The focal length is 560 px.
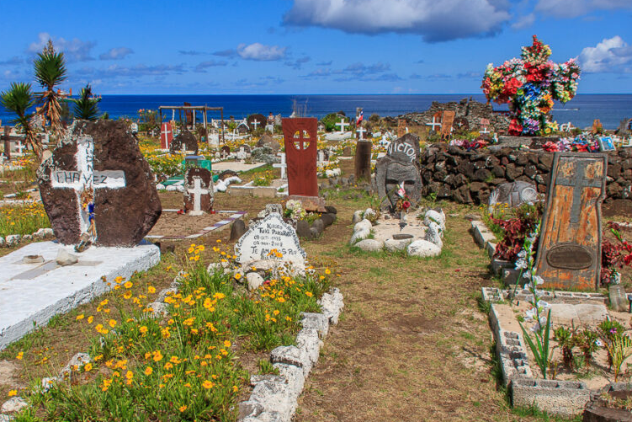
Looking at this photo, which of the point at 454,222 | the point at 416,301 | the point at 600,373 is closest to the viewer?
the point at 600,373

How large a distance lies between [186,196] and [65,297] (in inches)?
266

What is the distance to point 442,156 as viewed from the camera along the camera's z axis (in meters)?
14.9

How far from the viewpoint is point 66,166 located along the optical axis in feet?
26.7

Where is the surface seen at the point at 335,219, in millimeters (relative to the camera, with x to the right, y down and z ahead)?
(412, 186, 12185)

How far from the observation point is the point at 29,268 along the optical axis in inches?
291

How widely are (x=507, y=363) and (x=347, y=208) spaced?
8841 millimetres

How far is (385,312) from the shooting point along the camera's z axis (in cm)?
659

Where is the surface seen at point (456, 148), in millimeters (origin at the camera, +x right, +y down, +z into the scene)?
(3594, -1596, 14551)

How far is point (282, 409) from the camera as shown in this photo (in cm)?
403

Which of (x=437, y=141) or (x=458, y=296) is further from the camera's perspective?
(x=437, y=141)

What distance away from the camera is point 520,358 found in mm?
5078

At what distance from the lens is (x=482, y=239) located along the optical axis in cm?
994

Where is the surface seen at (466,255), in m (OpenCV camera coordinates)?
(2.47, 0.74, 9.29)

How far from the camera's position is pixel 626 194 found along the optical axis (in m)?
13.6

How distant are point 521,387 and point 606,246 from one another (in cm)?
359

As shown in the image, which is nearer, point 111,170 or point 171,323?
point 171,323

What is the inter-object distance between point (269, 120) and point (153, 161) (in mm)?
20206

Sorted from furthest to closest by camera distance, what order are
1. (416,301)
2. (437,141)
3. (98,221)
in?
(437,141) > (98,221) > (416,301)

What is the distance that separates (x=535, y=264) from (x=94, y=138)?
20.9 ft

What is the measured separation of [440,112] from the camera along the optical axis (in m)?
37.8

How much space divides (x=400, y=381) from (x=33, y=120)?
17.5 meters

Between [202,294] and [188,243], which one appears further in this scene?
[188,243]
